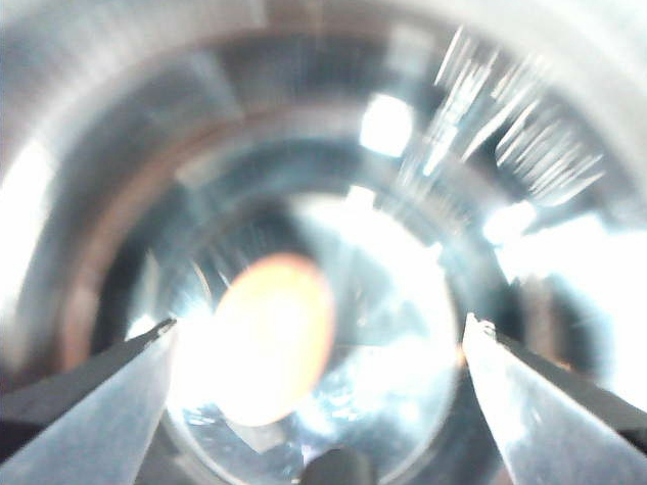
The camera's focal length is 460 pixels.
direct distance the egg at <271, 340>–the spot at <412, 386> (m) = 0.074
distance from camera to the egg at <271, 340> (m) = 0.217
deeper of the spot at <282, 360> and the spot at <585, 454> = spot at <282, 360>
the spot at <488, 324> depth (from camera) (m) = 0.217
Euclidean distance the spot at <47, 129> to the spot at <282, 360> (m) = 0.133
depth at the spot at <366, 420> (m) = 0.222
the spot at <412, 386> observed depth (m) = 0.227
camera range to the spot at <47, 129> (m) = 0.162
